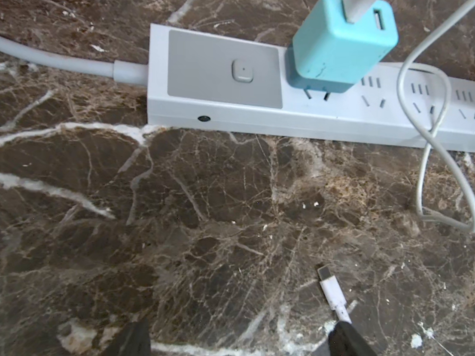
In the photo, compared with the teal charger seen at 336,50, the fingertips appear lower.
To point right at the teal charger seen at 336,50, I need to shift 4.8 centimeters right and 7.5 centimeters up.
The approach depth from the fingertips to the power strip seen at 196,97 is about 9.1 centimeters.
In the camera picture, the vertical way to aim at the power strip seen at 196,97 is up.
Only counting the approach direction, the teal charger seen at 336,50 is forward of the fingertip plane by 8.8 centimeters.
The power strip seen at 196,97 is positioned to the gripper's left.
